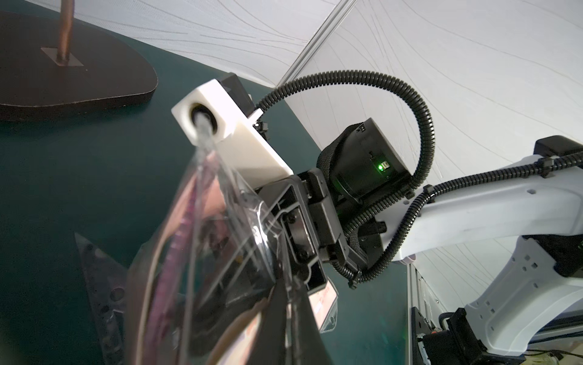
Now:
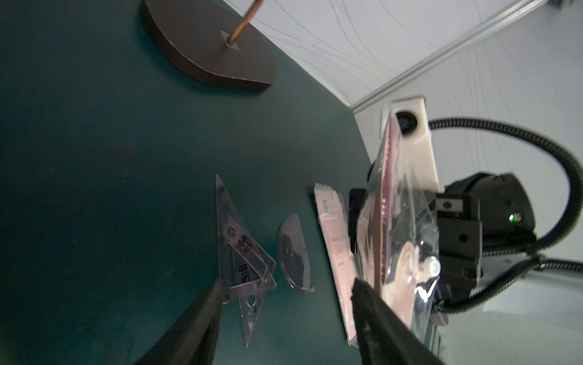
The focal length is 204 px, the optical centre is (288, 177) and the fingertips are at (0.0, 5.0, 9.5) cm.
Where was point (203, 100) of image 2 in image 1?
[42, 143]
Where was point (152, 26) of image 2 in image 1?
out of view
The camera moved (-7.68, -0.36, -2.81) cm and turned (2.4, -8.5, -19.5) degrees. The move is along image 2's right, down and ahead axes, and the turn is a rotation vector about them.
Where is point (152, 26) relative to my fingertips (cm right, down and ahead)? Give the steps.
Same point in image 1: out of view, so can't triangulate
Depth by eye ~ 20.3 cm
Right of the camera ~ -13.6 cm
Down from the camera ~ -14.1 cm
Offset = (right, down, depth) - fingertips = (-13.6, -14.1, 20.3) - (0.0, 5.0, 9.5) = (-13.6, -19.1, 10.8) cm
If I closed now, would that point be between the fingertips? no
